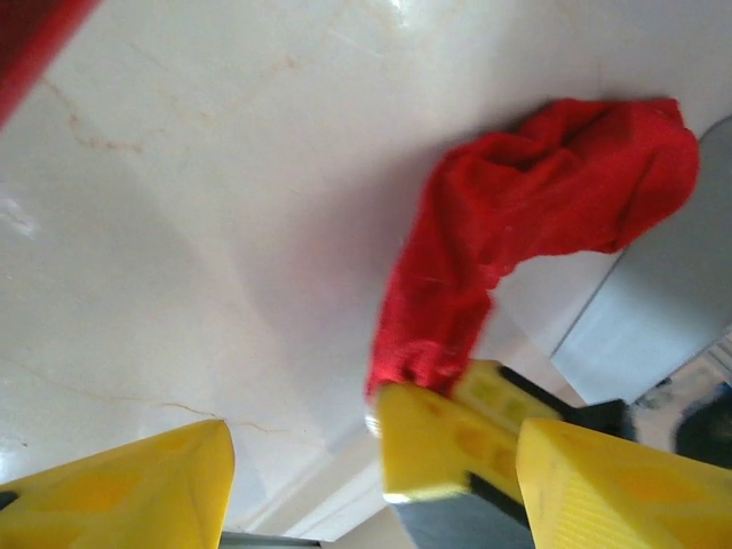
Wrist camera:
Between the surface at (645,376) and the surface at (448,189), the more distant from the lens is the surface at (645,376).
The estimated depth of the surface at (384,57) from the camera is 10.3cm.
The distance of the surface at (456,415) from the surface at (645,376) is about 29.2cm.
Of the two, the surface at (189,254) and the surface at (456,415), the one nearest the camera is the surface at (189,254).
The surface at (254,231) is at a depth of 12.2cm.
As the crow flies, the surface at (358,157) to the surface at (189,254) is 5.1cm.
